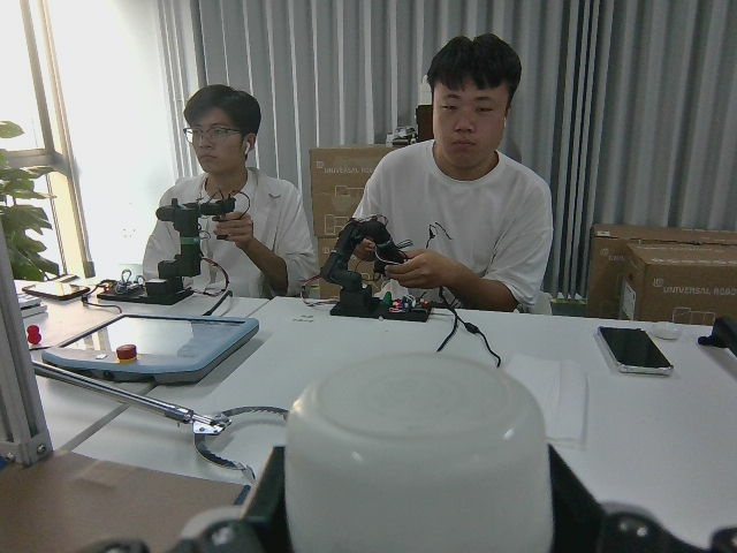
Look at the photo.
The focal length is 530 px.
Relative to the camera, the spot at pixel (x=389, y=517) sits at a depth of 0.10 m.
The distance between the camera and the spot at pixel (x=402, y=58) comes out to 3.05 m.
In this image, the spot at pixel (x=568, y=216) is behind the spot at pixel (x=232, y=114) by roughly 1.69 m.
The spot at pixel (x=568, y=216) lies at a distance from the spot at pixel (x=393, y=318) of about 2.37 m.
The z-distance from the camera to the spot at pixel (x=393, y=318) is 1.05 m.
The camera is separated from the spot at pixel (x=384, y=106) by 3.13 m.
The 3D distance between the spot at pixel (x=232, y=114) and the spot at pixel (x=384, y=106) comes to 1.85 m.
